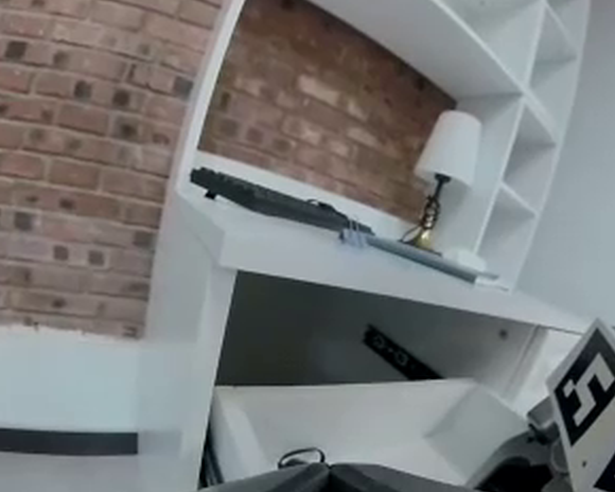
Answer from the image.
- Quick one: depth of pixel (x=196, y=172)?
1: 0.801 m
2: 1.455 m
3: 2.646 m
4: 0.440 m
- 4
- The lamp seen at (x=446, y=160) is how far from the camera?
1: 1.505 m
2: 0.752 m
3: 0.375 m
4: 3.013 m
- 2
- depth of pixel (x=247, y=22)
1: 1.417 m
2: 0.707 m
- 2
- Am I right that pixel (x=196, y=408) is closer to the camera than pixel (x=609, y=367), or not?
1: No
2: Yes
- 1
- is the camera less than 2 m away from pixel (x=266, y=117)
1: Yes
2: No
- 1
- How do pixel (x=582, y=476) and pixel (x=198, y=399) compare, which is closer to the camera?
1: pixel (x=582, y=476)
2: pixel (x=198, y=399)
- 1
